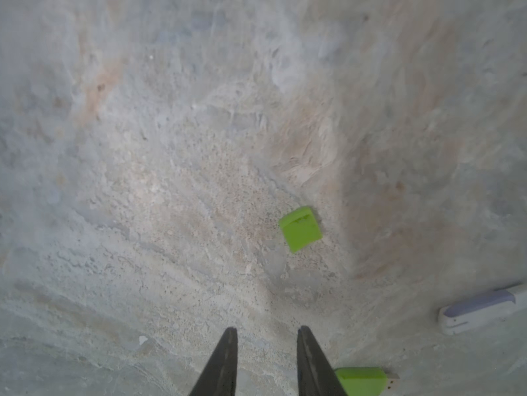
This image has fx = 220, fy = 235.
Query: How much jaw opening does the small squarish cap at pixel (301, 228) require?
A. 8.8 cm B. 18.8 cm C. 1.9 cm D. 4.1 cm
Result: C
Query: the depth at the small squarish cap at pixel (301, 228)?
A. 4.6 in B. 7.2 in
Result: A
